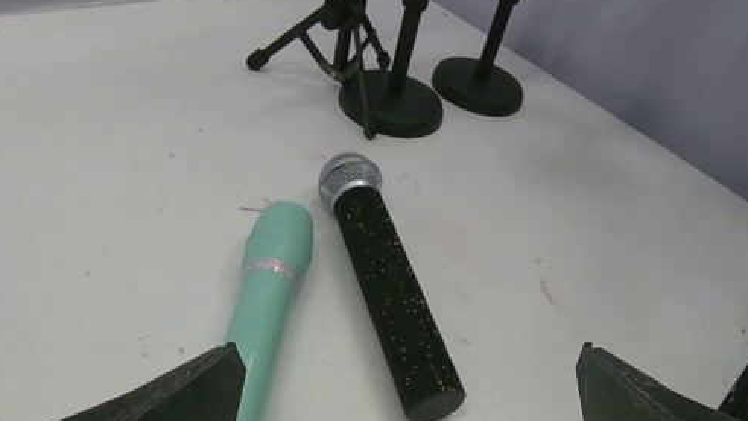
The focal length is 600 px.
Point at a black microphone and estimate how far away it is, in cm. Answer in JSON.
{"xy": [432, 394], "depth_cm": 35.1}
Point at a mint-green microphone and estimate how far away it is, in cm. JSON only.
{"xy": [280, 242], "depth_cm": 39.4}
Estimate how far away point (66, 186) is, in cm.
43.7
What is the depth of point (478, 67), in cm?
68.8
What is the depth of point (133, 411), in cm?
10.1
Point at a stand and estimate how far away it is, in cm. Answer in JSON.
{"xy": [479, 87], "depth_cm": 67.9}
